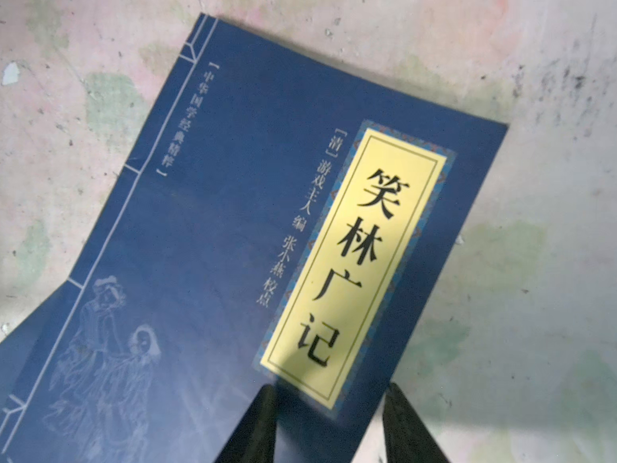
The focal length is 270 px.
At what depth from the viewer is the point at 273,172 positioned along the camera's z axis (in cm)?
11.9

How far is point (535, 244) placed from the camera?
100 mm

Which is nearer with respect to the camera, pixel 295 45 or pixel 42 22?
pixel 295 45

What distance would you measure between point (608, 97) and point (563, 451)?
0.129m

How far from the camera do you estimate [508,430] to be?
0.099 meters

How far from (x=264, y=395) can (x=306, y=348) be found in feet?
0.082

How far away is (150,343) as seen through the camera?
0.120 meters

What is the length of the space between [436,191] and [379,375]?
0.070m

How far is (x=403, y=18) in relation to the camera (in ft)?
0.375

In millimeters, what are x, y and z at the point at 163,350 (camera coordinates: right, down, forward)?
(-62, 48, 118)

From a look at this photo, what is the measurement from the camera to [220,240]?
0.120 m

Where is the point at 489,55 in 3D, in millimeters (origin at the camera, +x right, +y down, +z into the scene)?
(73, -66, 107)

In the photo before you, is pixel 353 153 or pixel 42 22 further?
pixel 42 22

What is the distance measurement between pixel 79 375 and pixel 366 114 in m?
0.166

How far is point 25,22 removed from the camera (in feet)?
0.488

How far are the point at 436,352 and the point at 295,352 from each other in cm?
5.7

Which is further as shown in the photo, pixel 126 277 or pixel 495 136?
pixel 126 277

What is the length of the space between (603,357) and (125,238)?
0.205 meters

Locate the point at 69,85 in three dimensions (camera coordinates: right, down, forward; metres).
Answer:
(-0.117, -0.067, 0.144)

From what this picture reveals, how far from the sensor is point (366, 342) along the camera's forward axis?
0.333 ft

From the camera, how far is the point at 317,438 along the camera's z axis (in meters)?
0.100
